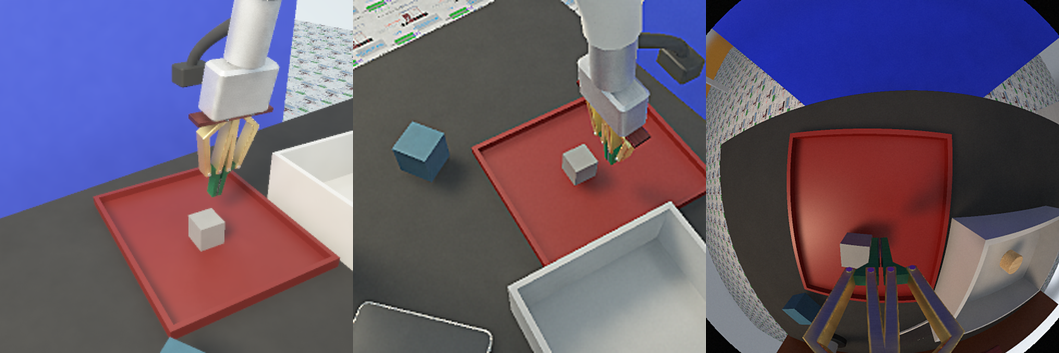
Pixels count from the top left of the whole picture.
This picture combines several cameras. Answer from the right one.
Estimate the camera's range to the phone seen at (915, 329). I need it in millimetres. Answer in JSON. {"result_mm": 167}
Estimate the camera's range to the spot at pixel (936, 78). I need it in millimetres. Answer in JSON. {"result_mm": 523}
Estimate the camera's range to the tray seen at (868, 201). I need it in millimetres. Answer in JSON. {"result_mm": 171}
Estimate the camera's range to the block seen at (855, 250). I need it in millimetres. Answer in JSON. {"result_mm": 138}
Estimate the camera's range to the bin seen at (972, 255). I need it in millimetres. Answer in JSON. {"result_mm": 109}
Estimate the camera's range to the cylinder seen at (1011, 261). I need it in millimetres. Answer in JSON. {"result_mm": 140}
How much distance separates the camera from the spot at pixel (962, 285) in millimetres? Answer in JSON. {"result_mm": 108}
Tell me the distance from the viewpoint to the spot at pixel (921, 83). I need it in millimetres. Answer in JSON. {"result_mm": 570}
